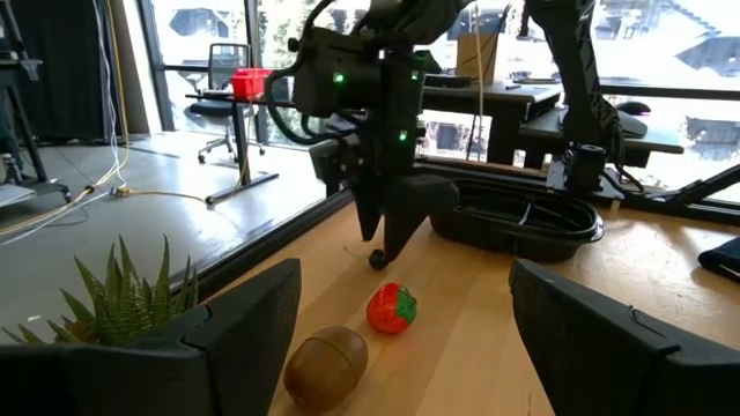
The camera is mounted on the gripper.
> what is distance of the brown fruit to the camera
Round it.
25 cm.
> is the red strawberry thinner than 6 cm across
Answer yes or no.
Yes.
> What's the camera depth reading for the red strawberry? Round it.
33 cm.
